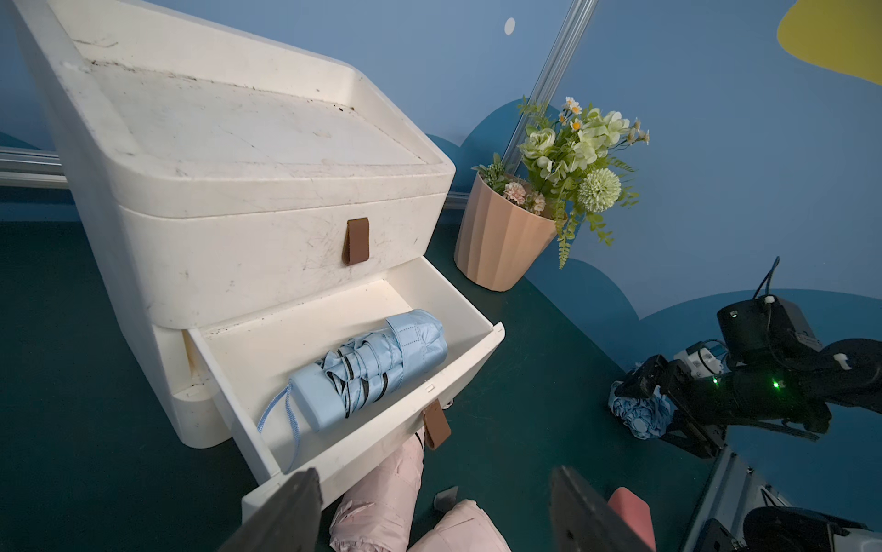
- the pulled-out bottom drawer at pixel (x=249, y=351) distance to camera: 277 millimeters.
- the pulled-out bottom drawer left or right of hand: Left.
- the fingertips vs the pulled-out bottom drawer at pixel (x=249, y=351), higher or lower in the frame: Lower.
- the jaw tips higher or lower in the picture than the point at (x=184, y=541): Higher.
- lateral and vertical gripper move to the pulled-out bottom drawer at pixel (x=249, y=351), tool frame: 167 millimeters to the left, 79 millimeters down.
